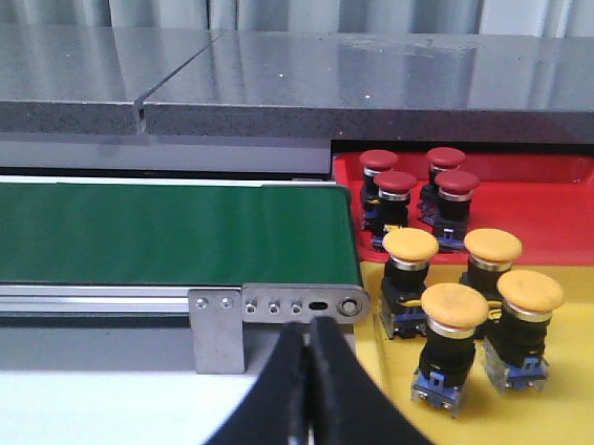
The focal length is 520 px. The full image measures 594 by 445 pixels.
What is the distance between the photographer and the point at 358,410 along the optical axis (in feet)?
0.252

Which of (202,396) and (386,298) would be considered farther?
(386,298)

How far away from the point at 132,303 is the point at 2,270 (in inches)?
3.46

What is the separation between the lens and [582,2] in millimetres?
1102

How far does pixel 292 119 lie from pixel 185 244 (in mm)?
275

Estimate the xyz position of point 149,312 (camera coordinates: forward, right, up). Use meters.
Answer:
(0.335, -0.094, -0.058)

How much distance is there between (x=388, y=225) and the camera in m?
0.458

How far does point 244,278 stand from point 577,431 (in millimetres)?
220

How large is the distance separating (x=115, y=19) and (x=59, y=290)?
3.314 feet

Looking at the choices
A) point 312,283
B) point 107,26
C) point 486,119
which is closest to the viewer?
point 312,283

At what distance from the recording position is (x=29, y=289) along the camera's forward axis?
0.324m

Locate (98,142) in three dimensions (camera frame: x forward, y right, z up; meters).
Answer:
(0.627, -0.239, 0.096)

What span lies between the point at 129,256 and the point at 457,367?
22.1cm

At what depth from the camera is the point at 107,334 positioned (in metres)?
0.387

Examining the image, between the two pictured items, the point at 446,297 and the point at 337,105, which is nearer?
the point at 446,297

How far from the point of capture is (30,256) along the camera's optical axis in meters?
0.351

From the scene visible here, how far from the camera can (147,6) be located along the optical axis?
3.840 feet

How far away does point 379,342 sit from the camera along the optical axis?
1.208ft

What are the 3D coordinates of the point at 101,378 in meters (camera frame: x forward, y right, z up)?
(0.349, -0.130, -0.104)

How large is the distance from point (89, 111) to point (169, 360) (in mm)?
358

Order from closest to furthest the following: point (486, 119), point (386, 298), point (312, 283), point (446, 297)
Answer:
1. point (446, 297)
2. point (312, 283)
3. point (386, 298)
4. point (486, 119)

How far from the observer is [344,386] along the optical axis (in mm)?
84

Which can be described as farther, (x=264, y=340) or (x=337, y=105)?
(x=337, y=105)
